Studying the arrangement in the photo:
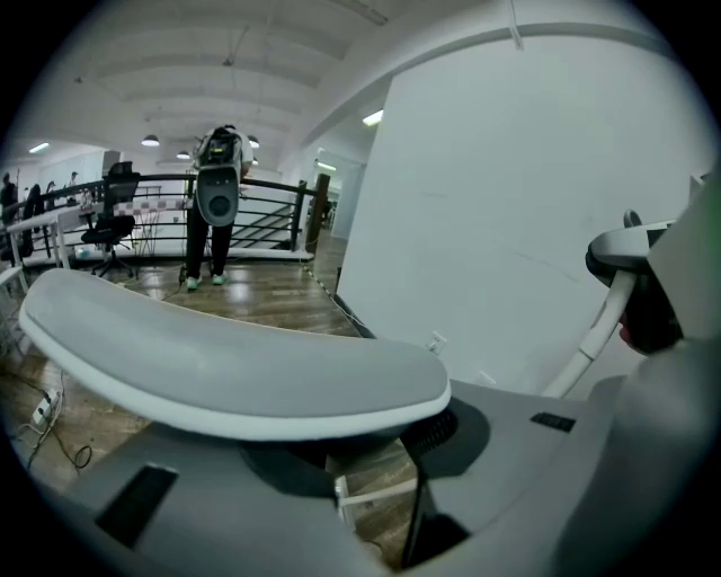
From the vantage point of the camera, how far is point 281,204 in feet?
6.345

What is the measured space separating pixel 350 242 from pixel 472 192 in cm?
92.5

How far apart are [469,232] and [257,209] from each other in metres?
2.194

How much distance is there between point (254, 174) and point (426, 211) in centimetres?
688.1

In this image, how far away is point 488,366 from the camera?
53.6 centimetres

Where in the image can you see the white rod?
[597, 333]

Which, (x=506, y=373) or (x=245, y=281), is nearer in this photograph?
(x=506, y=373)

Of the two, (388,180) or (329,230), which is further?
(329,230)

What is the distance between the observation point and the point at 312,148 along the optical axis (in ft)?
10.773

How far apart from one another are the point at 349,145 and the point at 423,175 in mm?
3995

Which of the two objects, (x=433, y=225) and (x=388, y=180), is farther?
(x=388, y=180)

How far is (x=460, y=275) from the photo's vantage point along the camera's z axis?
65.1 centimetres

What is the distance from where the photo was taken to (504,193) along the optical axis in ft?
1.562

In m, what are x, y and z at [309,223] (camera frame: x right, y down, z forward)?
(-0.723, -0.889, 2.248)

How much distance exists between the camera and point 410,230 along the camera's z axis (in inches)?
33.78

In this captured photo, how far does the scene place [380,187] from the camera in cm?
103.6

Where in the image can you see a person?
(198, 242)

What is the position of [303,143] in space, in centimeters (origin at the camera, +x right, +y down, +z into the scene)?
(-115.2, -289.4, 273.2)

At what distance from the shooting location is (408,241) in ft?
2.865
